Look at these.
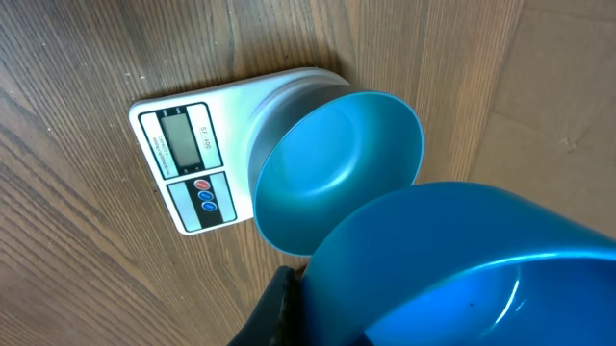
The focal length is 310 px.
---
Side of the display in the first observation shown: left.
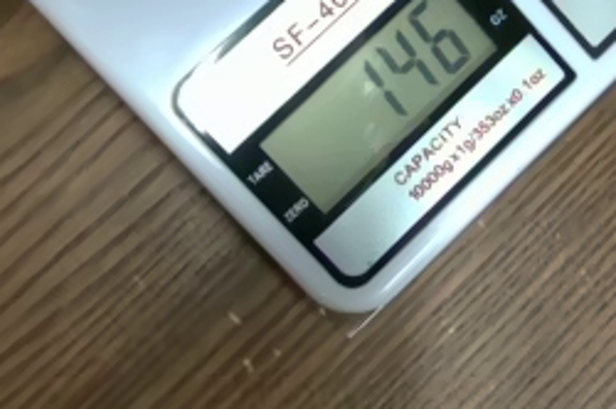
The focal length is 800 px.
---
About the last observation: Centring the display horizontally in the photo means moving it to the left.
